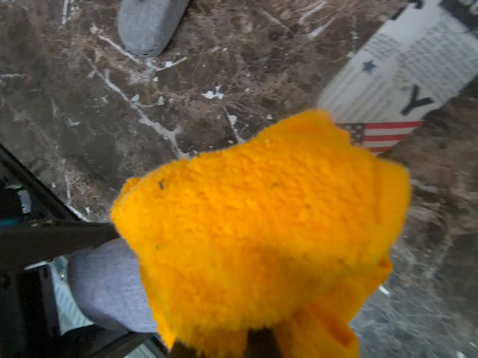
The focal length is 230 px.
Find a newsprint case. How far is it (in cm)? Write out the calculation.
Pixel: (411, 60)
Edge pixels: (405, 3), (474, 78)
Apparent span = √((474 − 405)² + (78 − 3)²) = 102 px
Actual span ≈ 5.8 cm
Depth = focal length × actual span ÷ apparent span = 230 × 5.8 ÷ 102 = 13.1 cm
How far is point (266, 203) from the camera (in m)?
0.068
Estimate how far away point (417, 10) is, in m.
0.136
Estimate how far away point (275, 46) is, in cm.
20.7
